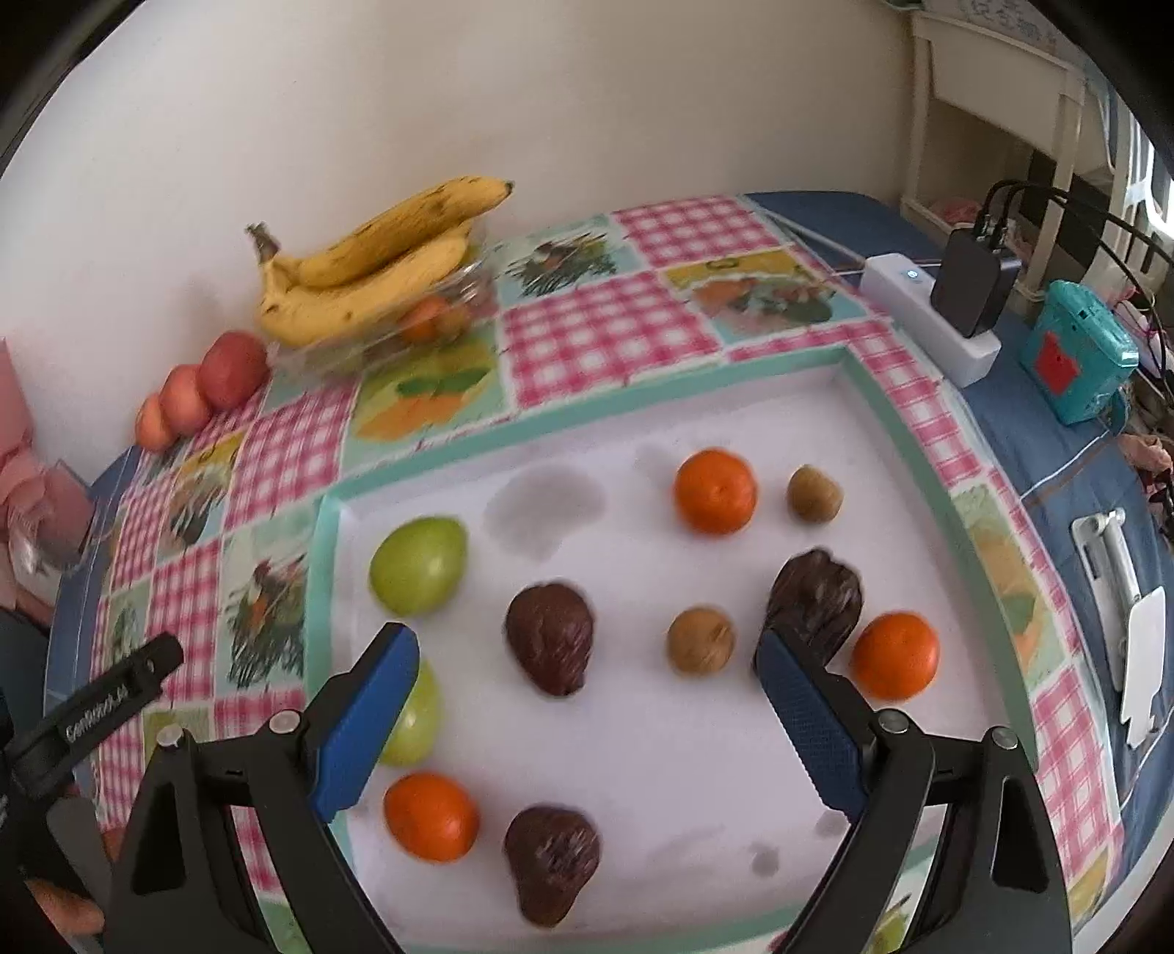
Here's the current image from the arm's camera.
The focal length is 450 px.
I'm wondering whether the orange at column 715, row 488 is less wide than 1.5 cm. True or false? False.
i need the depth for the orange at column 715, row 488 Approx. 16.8 cm.
Compute the depth of the tray at column 719, row 836 in camera coordinates. Approx. 12.8 cm.
